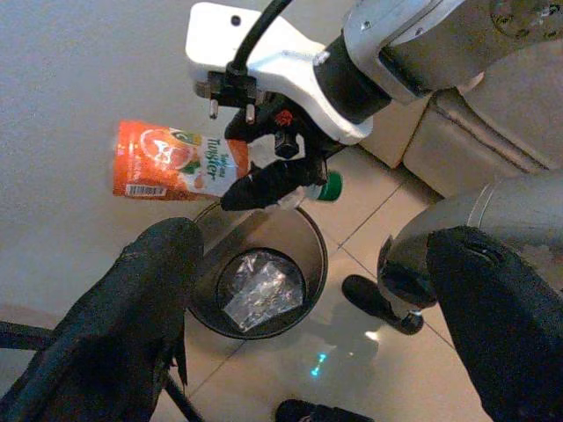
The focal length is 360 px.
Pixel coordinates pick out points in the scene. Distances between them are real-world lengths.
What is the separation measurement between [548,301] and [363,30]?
146 mm

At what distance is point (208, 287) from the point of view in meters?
0.74

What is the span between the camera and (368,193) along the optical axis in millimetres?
884

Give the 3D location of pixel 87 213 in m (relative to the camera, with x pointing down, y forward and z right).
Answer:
(0.003, 0.421, -0.232)

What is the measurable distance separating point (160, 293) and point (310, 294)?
62.8 centimetres

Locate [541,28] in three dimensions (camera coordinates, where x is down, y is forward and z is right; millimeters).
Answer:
(-71, 139, 100)

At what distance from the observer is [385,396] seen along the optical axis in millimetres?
725

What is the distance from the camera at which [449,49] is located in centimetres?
15.7

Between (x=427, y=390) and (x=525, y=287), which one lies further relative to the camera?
(x=427, y=390)

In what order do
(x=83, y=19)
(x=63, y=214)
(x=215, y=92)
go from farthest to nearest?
(x=63, y=214) > (x=83, y=19) > (x=215, y=92)

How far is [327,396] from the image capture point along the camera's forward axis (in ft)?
2.37

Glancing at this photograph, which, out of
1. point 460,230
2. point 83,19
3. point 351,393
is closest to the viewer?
point 460,230

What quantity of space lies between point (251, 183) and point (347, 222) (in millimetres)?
635

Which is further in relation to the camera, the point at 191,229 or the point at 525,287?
the point at 191,229

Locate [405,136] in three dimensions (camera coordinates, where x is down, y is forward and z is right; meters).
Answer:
(-0.167, 0.809, 0.272)

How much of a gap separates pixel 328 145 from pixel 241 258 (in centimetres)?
59.5

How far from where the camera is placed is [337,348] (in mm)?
756

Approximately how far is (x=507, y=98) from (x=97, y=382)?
72.0 cm

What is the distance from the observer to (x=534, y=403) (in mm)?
62

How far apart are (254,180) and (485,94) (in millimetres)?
565

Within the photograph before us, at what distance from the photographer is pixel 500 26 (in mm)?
144

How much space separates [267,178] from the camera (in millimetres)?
243

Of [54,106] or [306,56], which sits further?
[54,106]
